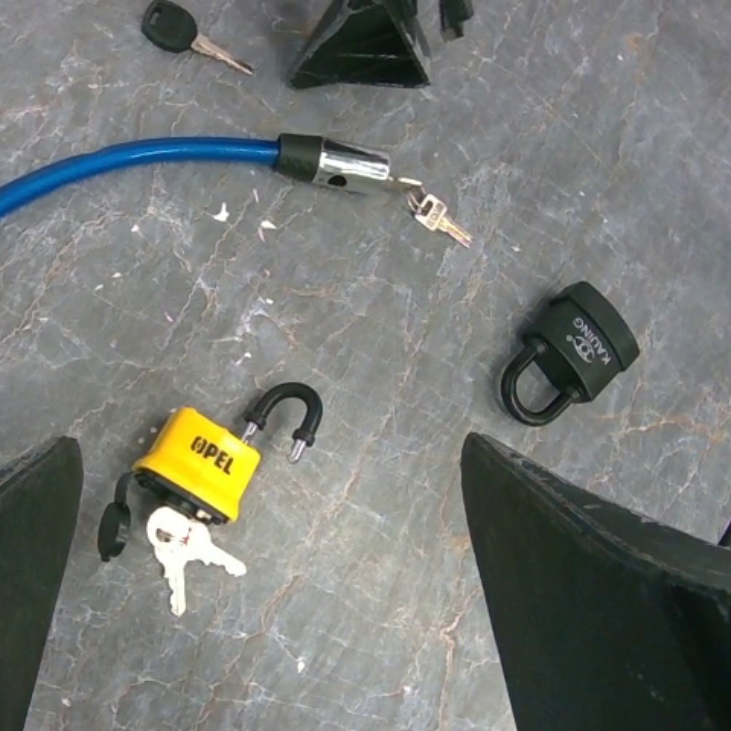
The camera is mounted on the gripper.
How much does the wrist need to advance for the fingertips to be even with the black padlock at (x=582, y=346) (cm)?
That'd be 16.3 centimeters.

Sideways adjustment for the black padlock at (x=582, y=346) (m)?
Approximately 0.175 meters right.

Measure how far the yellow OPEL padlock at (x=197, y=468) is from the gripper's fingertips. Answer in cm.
roughly 14.4 centimeters

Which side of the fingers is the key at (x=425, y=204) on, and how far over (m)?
From here, 0.090 meters right.

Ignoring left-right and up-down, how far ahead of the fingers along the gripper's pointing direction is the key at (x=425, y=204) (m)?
Around 0.237 meters to go.

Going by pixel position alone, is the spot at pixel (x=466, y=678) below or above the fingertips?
The spot at pixel (x=466, y=678) appears below the fingertips in the image.

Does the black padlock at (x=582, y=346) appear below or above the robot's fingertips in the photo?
The black padlock at (x=582, y=346) appears above the robot's fingertips in the photo.

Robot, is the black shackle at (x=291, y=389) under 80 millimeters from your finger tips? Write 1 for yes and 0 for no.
0

